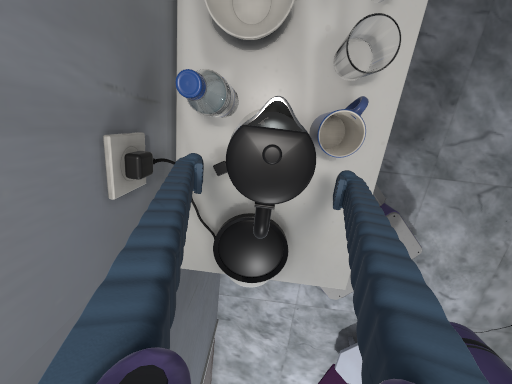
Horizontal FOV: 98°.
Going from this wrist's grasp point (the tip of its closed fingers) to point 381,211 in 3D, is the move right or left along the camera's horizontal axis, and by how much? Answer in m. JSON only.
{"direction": "right", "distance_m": 0.078}

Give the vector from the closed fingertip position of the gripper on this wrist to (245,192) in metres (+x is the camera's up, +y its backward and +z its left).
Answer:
(-0.018, 0.000, 0.031)

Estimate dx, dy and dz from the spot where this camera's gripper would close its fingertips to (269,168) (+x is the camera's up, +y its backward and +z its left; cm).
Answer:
(1.3, 1.6, 0.0)

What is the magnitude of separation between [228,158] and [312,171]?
0.11 m

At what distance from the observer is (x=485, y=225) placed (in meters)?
1.36

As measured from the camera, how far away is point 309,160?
11.18 inches

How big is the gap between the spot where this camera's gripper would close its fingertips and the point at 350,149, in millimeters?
189

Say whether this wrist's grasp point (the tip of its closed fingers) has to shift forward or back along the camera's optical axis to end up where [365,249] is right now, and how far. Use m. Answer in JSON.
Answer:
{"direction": "back", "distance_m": 0.185}

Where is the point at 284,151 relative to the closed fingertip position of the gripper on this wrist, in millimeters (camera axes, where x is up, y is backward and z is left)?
(33, 23, -19)

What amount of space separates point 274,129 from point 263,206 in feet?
0.34

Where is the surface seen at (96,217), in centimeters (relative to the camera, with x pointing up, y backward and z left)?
(-3.2, -27.8, 19.9)

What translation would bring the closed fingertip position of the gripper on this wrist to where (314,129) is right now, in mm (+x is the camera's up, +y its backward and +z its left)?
(98, -109, -91)

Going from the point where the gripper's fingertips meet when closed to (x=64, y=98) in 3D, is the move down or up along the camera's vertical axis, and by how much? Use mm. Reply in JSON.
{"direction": "up", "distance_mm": 73}

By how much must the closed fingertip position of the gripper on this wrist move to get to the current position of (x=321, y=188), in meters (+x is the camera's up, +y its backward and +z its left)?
(-0.010, -0.202, -0.131)

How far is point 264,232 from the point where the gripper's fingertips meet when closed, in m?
0.09

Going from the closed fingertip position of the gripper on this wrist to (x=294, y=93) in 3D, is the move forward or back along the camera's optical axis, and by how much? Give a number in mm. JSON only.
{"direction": "forward", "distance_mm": 147}

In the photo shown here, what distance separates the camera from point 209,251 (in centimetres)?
56.6

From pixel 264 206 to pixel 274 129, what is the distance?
0.337 ft

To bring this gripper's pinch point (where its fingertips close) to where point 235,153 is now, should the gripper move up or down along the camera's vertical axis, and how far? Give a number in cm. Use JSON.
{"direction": "up", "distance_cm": 3.2}

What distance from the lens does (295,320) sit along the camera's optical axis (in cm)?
164.8
